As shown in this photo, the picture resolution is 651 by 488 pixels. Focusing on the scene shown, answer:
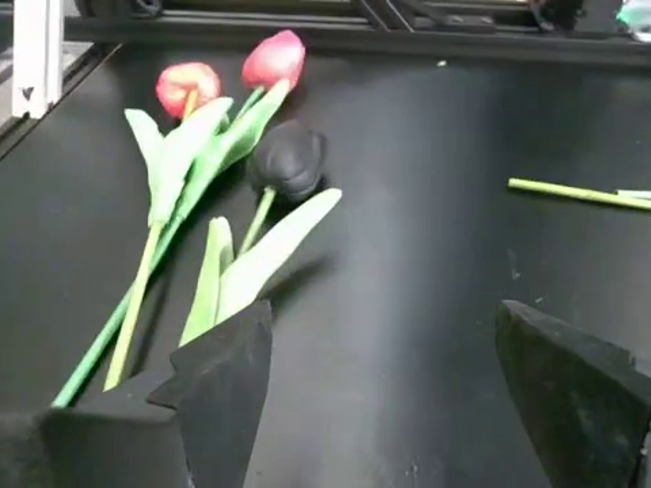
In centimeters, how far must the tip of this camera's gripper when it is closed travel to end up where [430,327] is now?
5.6

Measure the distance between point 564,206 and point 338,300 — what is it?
11.6cm

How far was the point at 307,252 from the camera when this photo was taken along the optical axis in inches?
7.32

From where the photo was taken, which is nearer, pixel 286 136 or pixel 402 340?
pixel 402 340

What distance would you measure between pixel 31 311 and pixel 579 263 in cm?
21.7

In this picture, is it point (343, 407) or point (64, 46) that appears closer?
point (343, 407)

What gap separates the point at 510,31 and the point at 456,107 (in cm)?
9.6

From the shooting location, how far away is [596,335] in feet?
0.502

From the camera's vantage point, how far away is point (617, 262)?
175mm

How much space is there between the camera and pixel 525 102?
0.255 metres

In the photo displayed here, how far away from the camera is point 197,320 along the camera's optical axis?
15.3 cm

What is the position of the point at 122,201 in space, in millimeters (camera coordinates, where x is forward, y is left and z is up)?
(213, 95, 20)

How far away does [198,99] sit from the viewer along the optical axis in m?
0.221

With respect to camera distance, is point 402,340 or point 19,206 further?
point 19,206

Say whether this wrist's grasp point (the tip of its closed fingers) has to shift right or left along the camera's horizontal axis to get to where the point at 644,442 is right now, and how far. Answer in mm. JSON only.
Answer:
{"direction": "right", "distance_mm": 26}

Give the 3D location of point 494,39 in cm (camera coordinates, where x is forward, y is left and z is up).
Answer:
(29.7, -11.7, 14.1)

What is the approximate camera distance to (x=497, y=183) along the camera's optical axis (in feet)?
0.685

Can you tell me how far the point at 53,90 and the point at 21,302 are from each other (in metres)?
0.169

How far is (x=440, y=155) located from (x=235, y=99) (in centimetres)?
12.8

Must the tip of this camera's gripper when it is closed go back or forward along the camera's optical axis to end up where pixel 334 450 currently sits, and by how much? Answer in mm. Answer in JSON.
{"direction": "forward", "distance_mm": 25}

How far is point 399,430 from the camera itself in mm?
136

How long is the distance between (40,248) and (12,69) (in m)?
0.182

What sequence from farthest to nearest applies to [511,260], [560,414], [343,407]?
[511,260] → [343,407] → [560,414]

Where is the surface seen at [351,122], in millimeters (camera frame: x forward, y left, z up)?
(248, -15, 68)

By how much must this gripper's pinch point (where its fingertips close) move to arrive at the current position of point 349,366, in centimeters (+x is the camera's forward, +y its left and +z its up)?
(4.2, 0.9, -2.4)

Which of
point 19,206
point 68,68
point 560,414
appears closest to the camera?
point 560,414

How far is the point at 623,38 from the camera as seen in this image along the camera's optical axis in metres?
0.284
